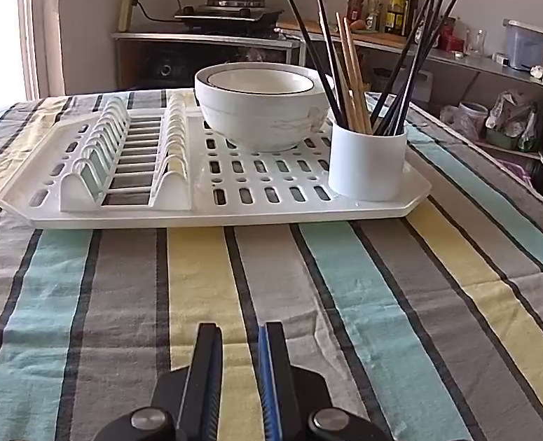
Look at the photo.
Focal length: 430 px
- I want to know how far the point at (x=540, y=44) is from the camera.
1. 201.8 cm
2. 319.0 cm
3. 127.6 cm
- 3. 127.6 cm
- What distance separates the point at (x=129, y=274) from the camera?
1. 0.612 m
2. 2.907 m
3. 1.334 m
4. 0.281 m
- 4. 0.281 m
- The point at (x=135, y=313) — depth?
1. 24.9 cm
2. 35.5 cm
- 1. 24.9 cm
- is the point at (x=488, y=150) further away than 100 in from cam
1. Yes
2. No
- 2. No
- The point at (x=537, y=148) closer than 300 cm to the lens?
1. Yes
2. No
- 1. Yes
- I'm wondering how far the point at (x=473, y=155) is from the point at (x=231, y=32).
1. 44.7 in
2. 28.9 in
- 1. 44.7 in
